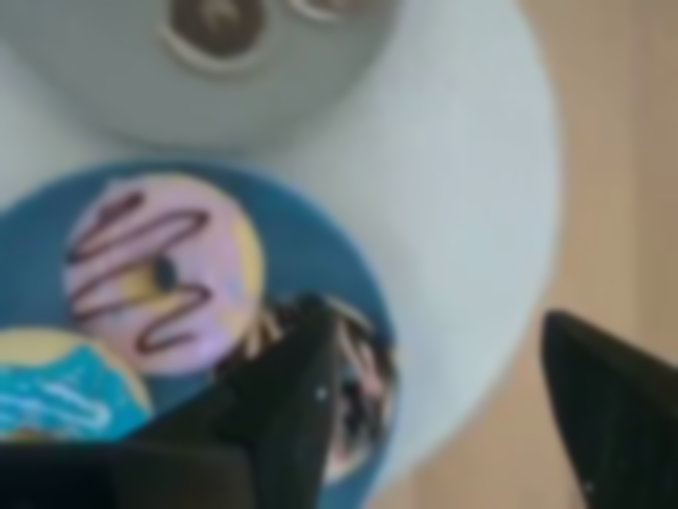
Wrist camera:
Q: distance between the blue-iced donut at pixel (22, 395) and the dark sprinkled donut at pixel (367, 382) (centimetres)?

12.6

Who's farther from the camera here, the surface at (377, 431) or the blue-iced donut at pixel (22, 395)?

surface at (377, 431)

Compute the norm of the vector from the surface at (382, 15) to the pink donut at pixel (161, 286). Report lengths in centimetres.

18.1

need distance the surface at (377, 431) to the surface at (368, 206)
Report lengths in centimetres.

11.4

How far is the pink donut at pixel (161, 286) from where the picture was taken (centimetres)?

21.7

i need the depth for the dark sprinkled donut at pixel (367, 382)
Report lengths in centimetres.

23.1

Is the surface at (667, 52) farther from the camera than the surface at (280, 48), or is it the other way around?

surface at (667, 52)

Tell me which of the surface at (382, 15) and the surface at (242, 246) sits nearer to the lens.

surface at (242, 246)

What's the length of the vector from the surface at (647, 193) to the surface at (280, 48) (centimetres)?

23.4

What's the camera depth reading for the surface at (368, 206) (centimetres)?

28.3

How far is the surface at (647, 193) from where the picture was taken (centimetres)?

31.9

